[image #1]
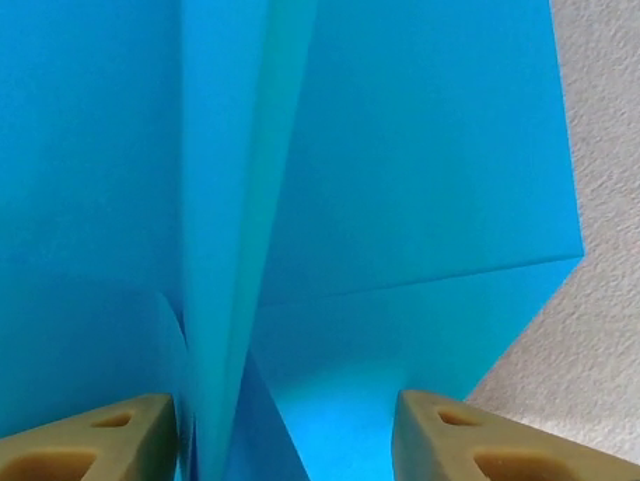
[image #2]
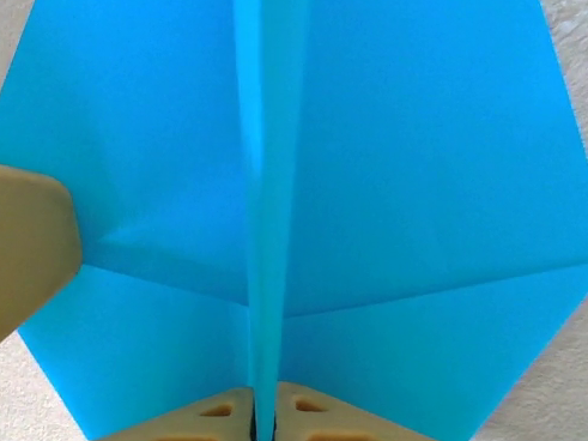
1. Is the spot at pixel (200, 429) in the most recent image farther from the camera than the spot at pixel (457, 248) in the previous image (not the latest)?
No
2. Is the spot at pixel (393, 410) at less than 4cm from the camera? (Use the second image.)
No
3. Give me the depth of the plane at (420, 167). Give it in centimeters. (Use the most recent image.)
8.2
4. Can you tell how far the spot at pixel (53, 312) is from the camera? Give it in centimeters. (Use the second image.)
9.9
